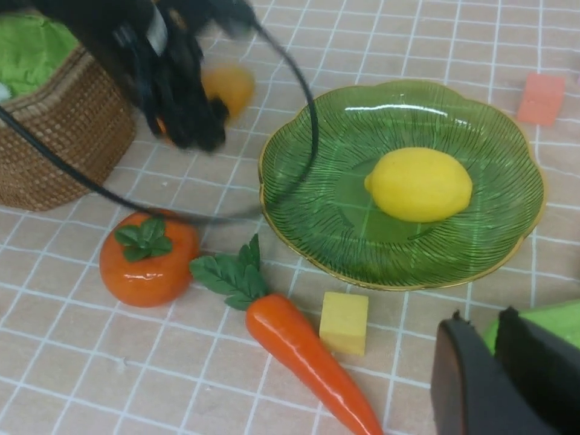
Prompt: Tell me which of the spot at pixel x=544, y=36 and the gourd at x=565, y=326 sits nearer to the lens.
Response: gourd at x=565, y=326

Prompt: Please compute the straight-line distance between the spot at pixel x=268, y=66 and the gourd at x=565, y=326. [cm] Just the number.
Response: 44.5

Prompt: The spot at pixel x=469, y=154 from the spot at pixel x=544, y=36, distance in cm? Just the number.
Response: 22.9

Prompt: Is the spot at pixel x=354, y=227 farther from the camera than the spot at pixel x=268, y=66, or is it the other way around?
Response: spot at pixel x=268, y=66

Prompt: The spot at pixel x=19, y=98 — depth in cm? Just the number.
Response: 46.1

